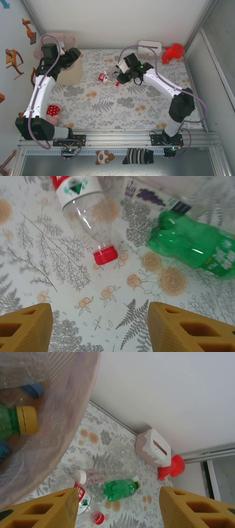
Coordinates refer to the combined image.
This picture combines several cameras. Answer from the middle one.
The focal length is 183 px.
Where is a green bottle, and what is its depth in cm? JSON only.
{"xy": [195, 243], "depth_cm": 21.8}
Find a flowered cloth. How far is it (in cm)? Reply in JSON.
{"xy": [11, 273], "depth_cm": 27.3}
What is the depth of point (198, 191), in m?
0.228
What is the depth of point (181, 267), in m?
0.269
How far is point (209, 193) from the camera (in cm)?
26.6
